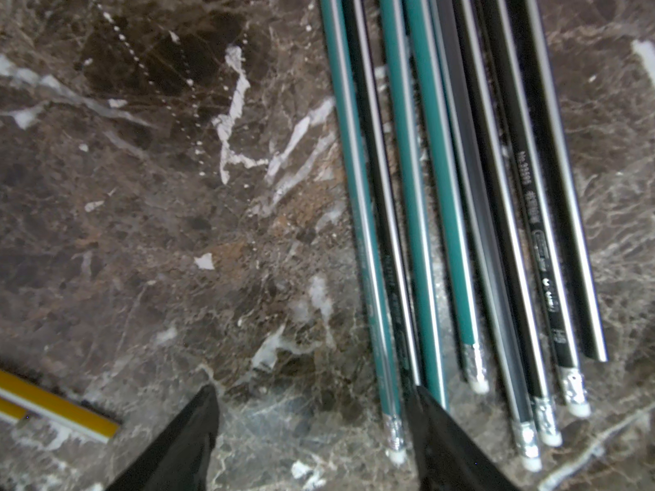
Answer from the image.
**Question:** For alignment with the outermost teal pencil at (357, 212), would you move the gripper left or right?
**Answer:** right

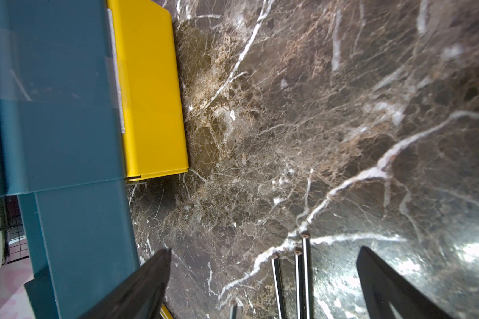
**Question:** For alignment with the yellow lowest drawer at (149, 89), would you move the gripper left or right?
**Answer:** left

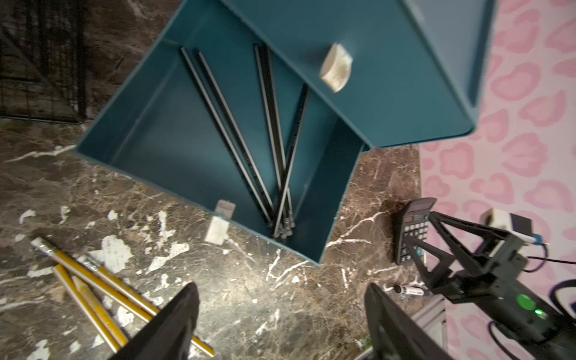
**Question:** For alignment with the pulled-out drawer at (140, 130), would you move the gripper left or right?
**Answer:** left

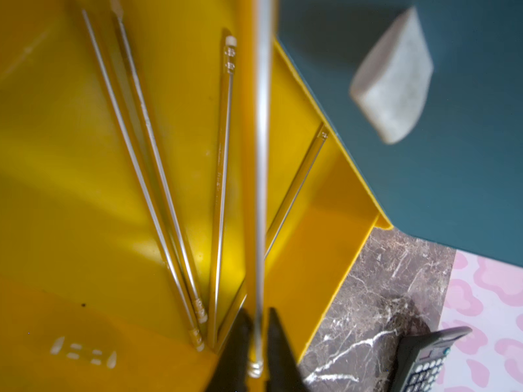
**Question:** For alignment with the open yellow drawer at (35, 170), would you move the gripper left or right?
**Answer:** left

